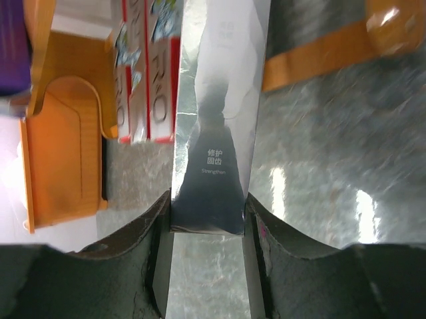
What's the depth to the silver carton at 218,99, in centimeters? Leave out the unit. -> 11.1
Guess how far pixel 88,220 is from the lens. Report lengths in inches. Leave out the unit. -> 33.2
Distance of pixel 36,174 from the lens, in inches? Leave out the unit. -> 20.8
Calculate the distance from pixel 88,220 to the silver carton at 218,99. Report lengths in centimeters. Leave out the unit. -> 86.6
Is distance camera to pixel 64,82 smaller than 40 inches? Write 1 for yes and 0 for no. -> 1
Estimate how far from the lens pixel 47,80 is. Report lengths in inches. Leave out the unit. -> 17.3
